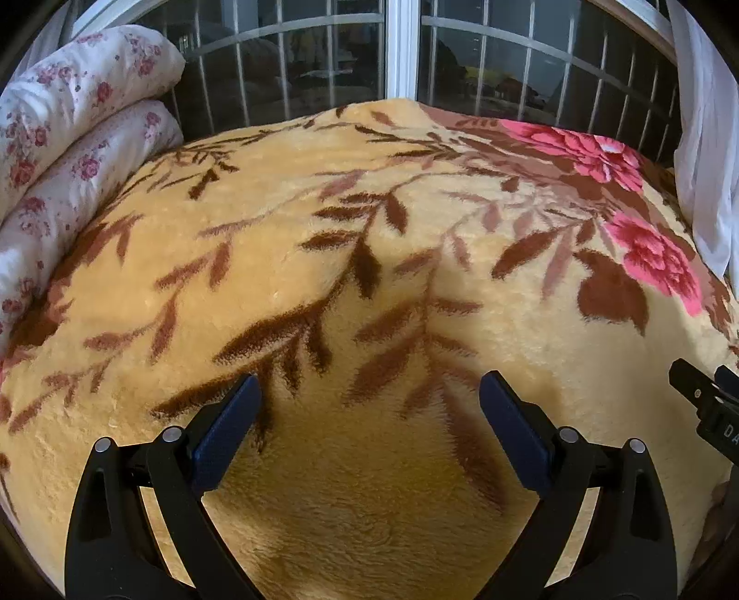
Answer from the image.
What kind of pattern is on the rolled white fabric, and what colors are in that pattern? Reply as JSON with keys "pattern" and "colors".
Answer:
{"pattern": "floral", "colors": ["pink", "red"]}
What's the length of the vector from the plush yellow blanket at (x=324, y=222) to point (x=456, y=198)? Roughly is fine.
Answer:
5 inches
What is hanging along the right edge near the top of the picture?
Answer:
It is a sheer white curtain.
Give the depth of the plush yellow blanket at (x=324, y=222) relative to the camera. Roughly is fine.
Answer:
8 inches
Which sits in front relative to the camera, point (x=575, y=126) or point (x=156, y=220)?
Answer:
point (x=156, y=220)
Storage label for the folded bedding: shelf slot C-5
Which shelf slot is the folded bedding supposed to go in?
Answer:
Shelf slot C-5
Is point (x=428, y=166) or is point (x=326, y=236) the farther one from the camera?
Answer:
point (x=428, y=166)
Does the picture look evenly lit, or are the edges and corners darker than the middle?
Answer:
The corners are darker
